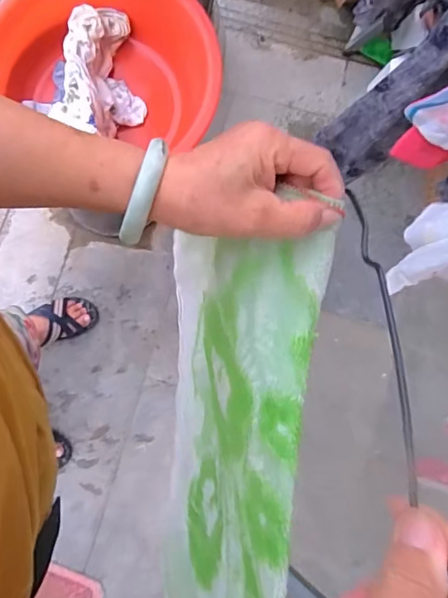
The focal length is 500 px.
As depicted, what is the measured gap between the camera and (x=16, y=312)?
61.9cm

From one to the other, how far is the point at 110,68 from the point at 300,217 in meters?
0.72

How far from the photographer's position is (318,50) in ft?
4.73

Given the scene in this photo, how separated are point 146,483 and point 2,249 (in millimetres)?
702

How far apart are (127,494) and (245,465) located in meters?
0.98

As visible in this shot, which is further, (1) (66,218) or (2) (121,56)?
(1) (66,218)

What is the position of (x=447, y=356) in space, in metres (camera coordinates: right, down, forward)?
(0.536, 0.130, 1.407)

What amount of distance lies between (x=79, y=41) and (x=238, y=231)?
0.65 m

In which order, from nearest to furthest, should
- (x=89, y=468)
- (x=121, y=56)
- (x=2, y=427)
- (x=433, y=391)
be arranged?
(x=2, y=427) → (x=121, y=56) → (x=89, y=468) → (x=433, y=391)

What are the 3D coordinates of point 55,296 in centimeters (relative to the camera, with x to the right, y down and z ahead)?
(-44.8, -0.8, 126.2)

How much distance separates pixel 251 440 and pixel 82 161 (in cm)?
23.1

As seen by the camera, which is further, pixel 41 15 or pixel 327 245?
pixel 41 15

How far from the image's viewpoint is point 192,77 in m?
0.91

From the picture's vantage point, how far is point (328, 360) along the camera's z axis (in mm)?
1421

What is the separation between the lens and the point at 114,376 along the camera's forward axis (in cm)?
128.3

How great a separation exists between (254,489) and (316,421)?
1.02 metres

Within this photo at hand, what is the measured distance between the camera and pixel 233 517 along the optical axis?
40.9cm

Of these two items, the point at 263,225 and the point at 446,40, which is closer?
the point at 263,225

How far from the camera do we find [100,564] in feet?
4.10

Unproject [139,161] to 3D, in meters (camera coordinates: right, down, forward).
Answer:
(-0.057, -0.091, 0.317)

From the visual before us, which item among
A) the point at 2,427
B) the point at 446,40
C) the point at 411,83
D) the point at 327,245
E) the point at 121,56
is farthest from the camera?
the point at 121,56

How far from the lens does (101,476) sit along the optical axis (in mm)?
1263

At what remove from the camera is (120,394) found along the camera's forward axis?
1286 mm
